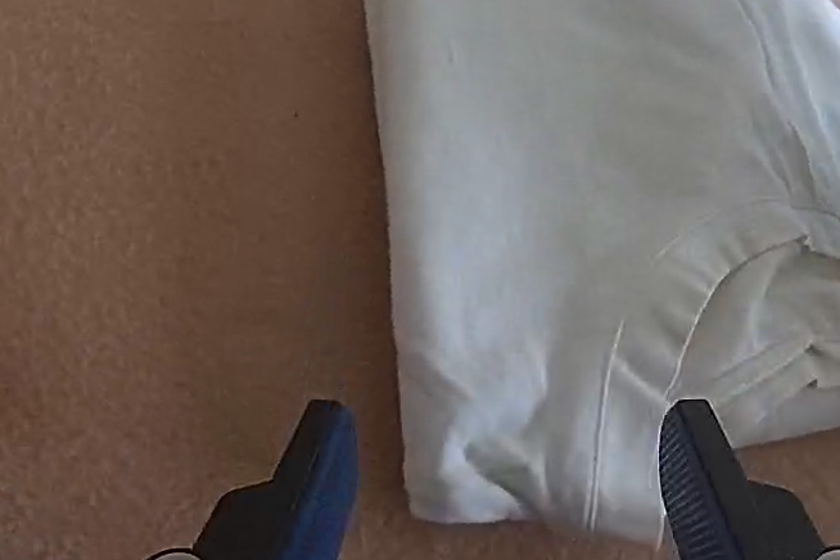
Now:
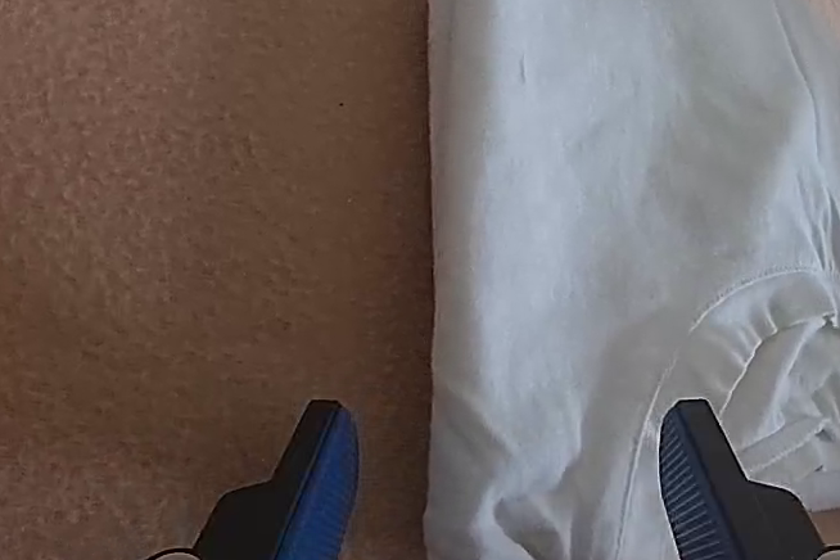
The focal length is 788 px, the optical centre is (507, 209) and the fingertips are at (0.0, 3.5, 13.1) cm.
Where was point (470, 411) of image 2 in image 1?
[428, 364]
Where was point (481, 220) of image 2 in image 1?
[422, 193]
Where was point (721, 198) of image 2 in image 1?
[671, 142]
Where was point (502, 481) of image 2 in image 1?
[465, 423]
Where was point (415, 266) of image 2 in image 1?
[378, 245]
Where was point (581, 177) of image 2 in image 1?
[522, 142]
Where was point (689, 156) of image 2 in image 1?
[634, 108]
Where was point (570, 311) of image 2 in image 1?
[523, 265]
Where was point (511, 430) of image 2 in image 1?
[470, 377]
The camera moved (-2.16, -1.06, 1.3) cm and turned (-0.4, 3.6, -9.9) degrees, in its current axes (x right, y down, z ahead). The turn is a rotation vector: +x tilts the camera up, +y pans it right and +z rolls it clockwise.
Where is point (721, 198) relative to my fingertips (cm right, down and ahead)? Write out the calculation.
Same point in image 1: (671, 142)
Lens distortion: small
Without the rotation = (671, 142) rotated by (0.4, -3.6, 9.9) degrees = (630, 162)
Disparity in x = 630 - 721 = -91 px
Pixels from centre = 630 - 507 = 123 px
Depth = (focal length · move right - pixels from centre · move ahead) / disparity = (788 · (-2.16) - 123 · 1.3) / (-91) = (-1702.08 - 159.9) / (-91) = -1861.98 / (-91) = 20.5 cm
Right of the camera ≈ 5.7 cm
Down from the camera ≈ -0.3 cm
Offset = (right, down, depth) - fingertips = (5.7, -0.3, 20.5) - (0.0, 3.5, 13.1) = (5.7, -3.8, 7.4) cm
Between the fingers? no
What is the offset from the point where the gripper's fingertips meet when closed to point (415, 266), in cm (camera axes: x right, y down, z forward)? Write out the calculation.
Same point in image 1: (378, 245)
Lens distortion: small
Without the rotation = (378, 245) rotated by (0.4, -3.6, 9.9) degrees = (323, 213)
Disparity in x = 323 - 415 = -92 px
Pixels from centre = 323 - 507 = -184 px
Depth = (focal length · move right - pixels from centre · move ahead) / disparity = (788 · (-2.16) - (-184) · 1.3) / (-92) = (-1702.08 - (-239.2)) / (-92) = -1462.88 / (-92) = 15.9 cm
Right of the camera = (x - centre x) · depth / focal length = (415 - 507) · 15.9 / 788 = -1.9 cm
Down from the camera = (y - centre y) · depth / focal length = (266 - 209) · 15.9 / 788 = 1.2 cm
Offset = (right, down, depth) - fingertips = (-1.9, 1.2, 15.9) - (0.0, 3.5, 13.1) = (-1.9, -2.3, 2.8) cm
Between the fingers? no
